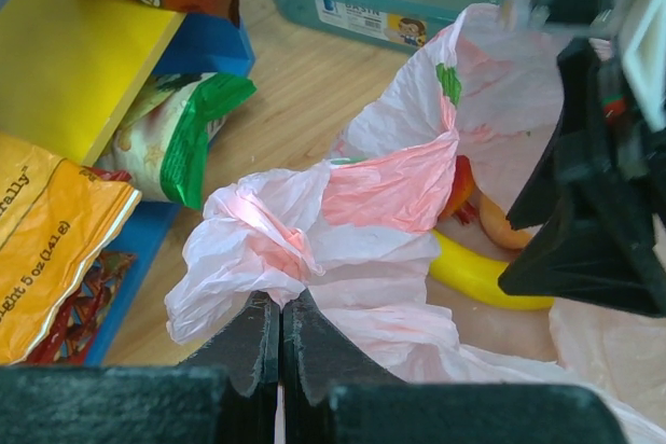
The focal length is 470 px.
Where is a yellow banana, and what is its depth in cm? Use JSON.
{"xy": [470, 272], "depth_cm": 35.8}
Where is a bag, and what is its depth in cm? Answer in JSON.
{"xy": [292, 234], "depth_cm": 12.0}
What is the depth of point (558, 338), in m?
0.311
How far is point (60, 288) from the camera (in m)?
0.266
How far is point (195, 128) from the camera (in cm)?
41.0
